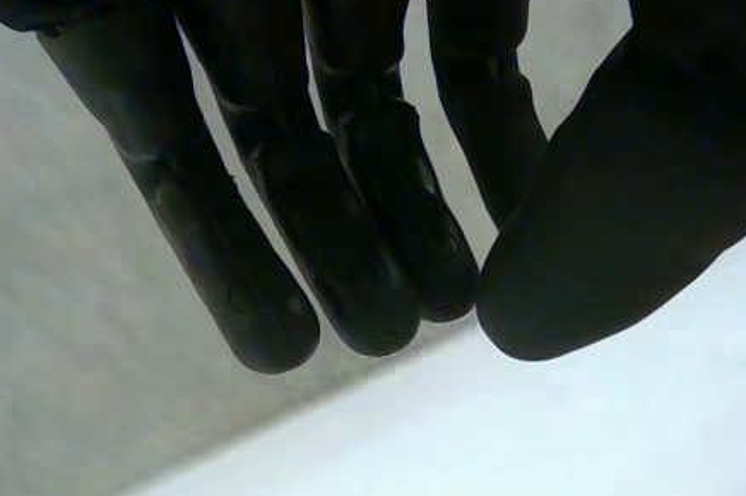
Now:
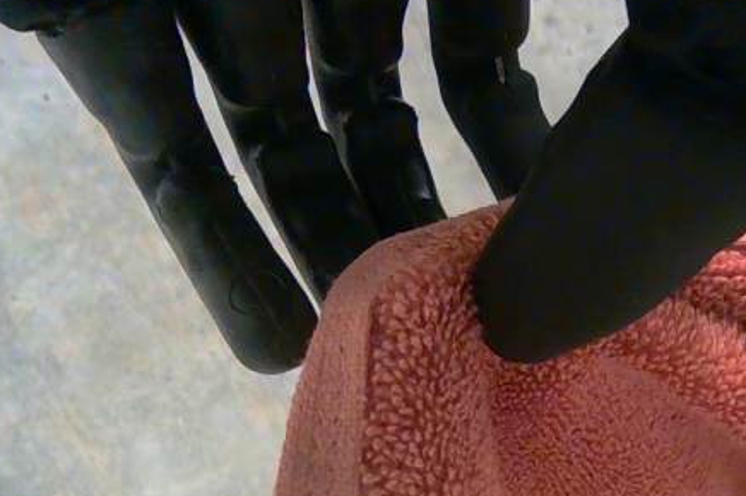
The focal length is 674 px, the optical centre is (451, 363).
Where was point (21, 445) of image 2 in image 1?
out of view
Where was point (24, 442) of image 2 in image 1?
out of view
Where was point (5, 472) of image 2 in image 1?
out of view
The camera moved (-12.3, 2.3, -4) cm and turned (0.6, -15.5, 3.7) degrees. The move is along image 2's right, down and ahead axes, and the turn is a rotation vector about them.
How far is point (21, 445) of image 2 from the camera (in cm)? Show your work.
Same point in image 1: out of view, so can't triangulate
Depth by eye ≈ 60.8 cm
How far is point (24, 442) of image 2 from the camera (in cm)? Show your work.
Same point in image 1: out of view, so can't triangulate
Depth by eye ≈ 60.9 cm
